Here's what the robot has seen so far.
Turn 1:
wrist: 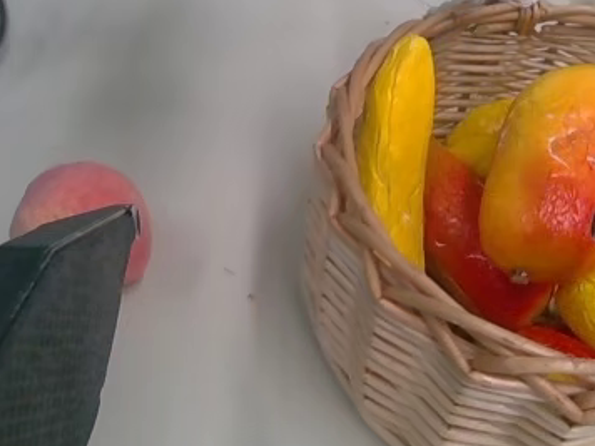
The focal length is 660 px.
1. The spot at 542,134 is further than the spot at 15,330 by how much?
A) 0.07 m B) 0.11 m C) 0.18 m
C)
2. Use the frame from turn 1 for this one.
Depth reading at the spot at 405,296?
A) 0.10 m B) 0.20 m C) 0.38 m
B)
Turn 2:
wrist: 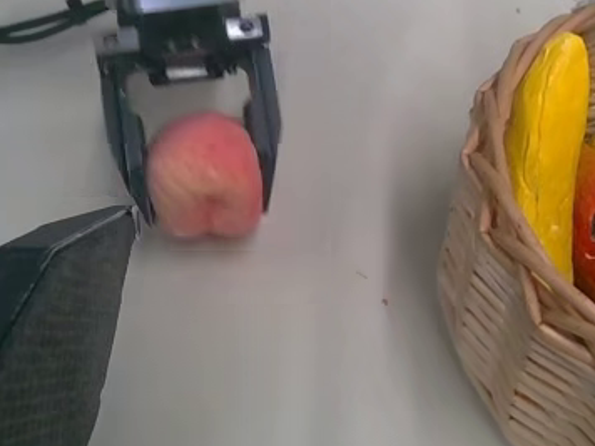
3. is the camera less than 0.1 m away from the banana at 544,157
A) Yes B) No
B)
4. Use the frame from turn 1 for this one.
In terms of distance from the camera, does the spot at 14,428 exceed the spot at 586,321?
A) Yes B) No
B)
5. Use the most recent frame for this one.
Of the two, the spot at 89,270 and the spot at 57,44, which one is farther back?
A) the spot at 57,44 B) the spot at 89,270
A)
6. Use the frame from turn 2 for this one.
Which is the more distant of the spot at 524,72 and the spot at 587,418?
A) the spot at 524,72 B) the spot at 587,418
A)
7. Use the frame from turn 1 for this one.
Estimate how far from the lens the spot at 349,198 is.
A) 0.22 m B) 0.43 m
A)
